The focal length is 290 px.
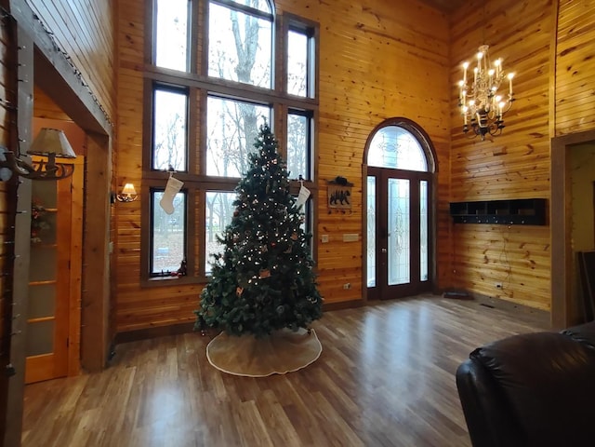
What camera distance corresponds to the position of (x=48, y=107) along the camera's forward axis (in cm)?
273

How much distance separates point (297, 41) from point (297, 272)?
12.4ft

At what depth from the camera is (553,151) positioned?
390 centimetres

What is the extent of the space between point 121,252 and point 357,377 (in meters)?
2.98

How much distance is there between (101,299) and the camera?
273 centimetres

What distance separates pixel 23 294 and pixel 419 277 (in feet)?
18.5

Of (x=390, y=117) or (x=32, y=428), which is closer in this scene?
(x=32, y=428)

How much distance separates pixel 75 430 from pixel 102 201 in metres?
1.82

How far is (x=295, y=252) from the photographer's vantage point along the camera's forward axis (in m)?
3.19

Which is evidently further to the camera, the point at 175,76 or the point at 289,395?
the point at 175,76

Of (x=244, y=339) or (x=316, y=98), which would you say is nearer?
(x=244, y=339)

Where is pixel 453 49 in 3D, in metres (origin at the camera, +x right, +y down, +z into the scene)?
(3.12, -3.48, 5.75)

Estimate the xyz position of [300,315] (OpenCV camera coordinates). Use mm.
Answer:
(35, 976, 3053)

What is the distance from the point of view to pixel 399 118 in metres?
5.29

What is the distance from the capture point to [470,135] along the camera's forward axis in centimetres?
536

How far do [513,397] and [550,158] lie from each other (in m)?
4.38

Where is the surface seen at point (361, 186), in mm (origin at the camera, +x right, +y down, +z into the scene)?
(1100, -634, 4949)

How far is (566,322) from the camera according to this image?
374 cm

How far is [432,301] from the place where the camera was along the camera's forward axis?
16.8 feet

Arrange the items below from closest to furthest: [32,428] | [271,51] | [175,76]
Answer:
[32,428] < [175,76] < [271,51]

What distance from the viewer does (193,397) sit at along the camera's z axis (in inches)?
92.8

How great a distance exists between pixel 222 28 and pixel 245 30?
1.15 ft

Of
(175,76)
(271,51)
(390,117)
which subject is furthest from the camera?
(390,117)
